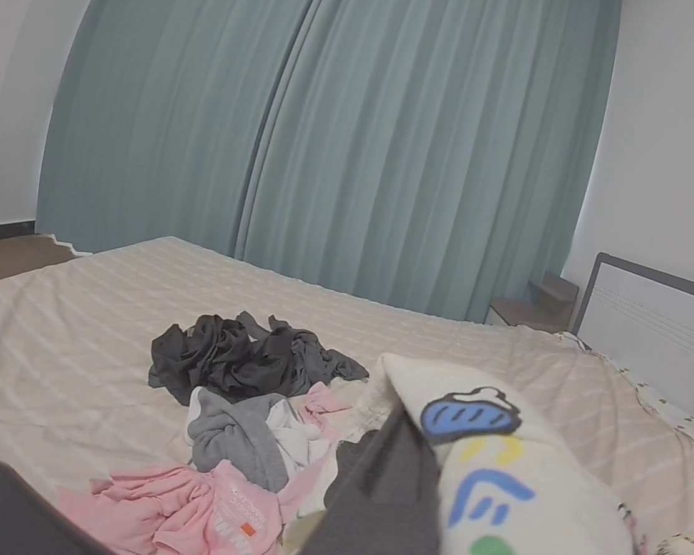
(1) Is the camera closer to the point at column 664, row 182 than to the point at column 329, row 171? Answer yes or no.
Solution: yes
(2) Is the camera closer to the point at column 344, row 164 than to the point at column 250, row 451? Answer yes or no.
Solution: no
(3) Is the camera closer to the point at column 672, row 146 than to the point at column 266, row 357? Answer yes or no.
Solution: no
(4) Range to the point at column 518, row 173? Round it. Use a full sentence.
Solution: Measured from the camera, the point at column 518, row 173 is 1.44 metres away.
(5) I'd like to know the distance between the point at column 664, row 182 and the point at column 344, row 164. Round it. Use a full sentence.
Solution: The segment joining the point at column 664, row 182 and the point at column 344, row 164 has a length of 1.45 metres.
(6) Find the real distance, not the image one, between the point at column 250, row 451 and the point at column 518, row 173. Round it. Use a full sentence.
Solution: The point at column 250, row 451 and the point at column 518, row 173 are 1.61 metres apart.
